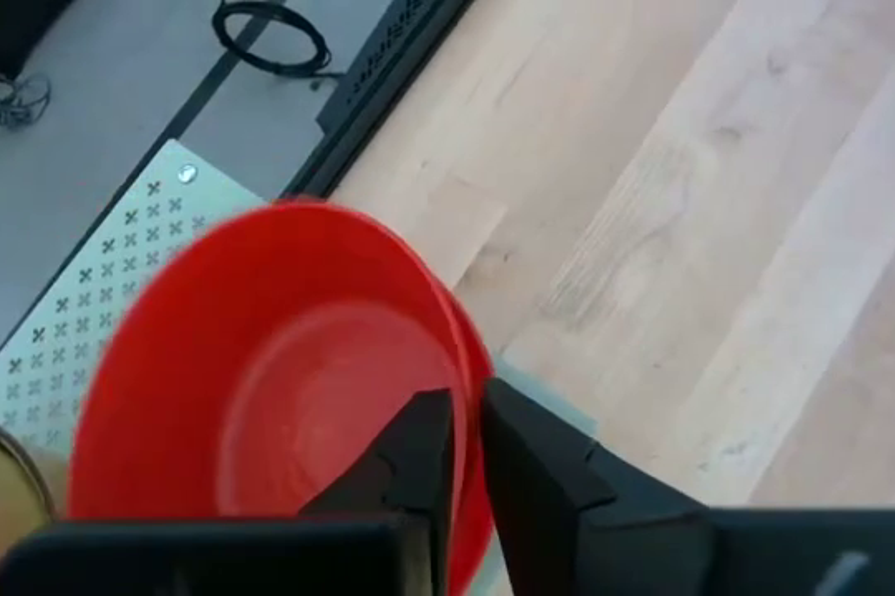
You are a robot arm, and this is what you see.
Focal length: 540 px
Prompt: How far left or right of the fingertips is the red mini bowl at (272, 413), in centimeters? Format: JSON Positive means left.
Response: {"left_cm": 5.0}

Prompt: How far left or right of the fingertips is the perforated metal plate at (123, 264), in centimeters? Format: JSON Count left as positive.
Response: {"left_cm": 13.3}

Prompt: Does the robot need to move its hand up or down, as its camera sees things, to point at the red mini bowl at (272, 413)? Format: JSON
Response: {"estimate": "down"}

